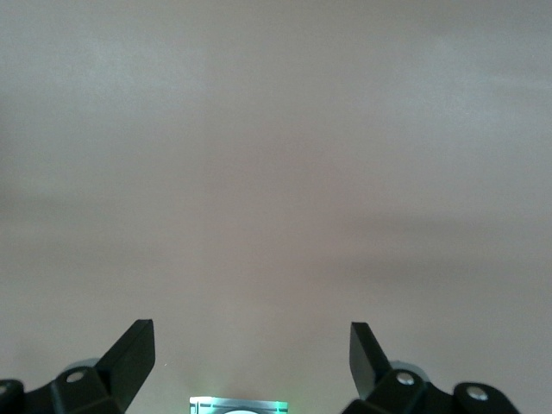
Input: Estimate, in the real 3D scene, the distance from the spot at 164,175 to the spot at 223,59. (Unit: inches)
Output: Roughly 8.3 inches.
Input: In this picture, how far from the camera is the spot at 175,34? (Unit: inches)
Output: That's 20.1 inches.
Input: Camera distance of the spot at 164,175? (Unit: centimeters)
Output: The depth is 56.1 centimeters.
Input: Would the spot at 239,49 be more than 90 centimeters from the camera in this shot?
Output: No
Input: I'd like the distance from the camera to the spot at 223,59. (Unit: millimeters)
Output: 519 millimeters from the camera.
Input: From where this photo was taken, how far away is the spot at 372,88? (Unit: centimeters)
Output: Looks like 52.9 centimeters.
